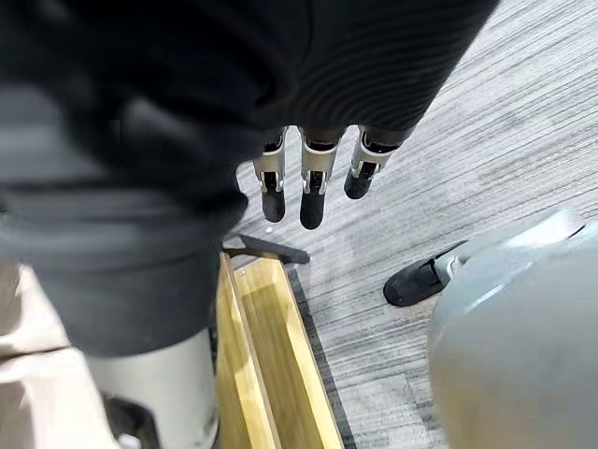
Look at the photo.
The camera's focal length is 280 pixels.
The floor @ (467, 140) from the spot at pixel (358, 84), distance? 54.4 centimeters.
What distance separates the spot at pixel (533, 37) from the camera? 47.2 centimeters.
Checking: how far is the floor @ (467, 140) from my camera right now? 49.9 centimeters.
